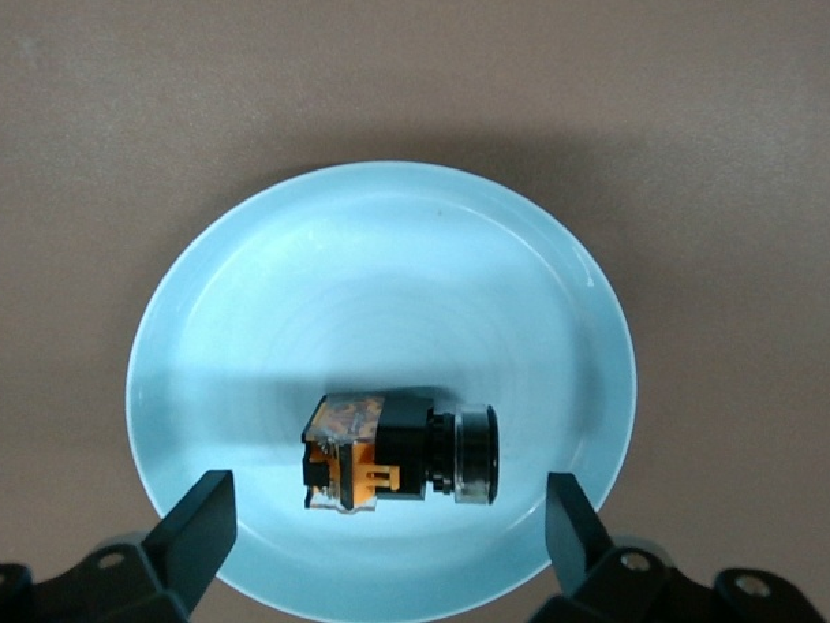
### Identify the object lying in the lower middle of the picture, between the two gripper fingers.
It is a black and orange push-button switch with a clear plastic part.

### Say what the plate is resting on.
The plate is resting on a plain brownish surface.

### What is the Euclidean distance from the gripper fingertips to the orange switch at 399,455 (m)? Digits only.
0.017

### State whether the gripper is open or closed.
The gripper is open.

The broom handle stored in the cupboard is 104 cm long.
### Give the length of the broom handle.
104 cm

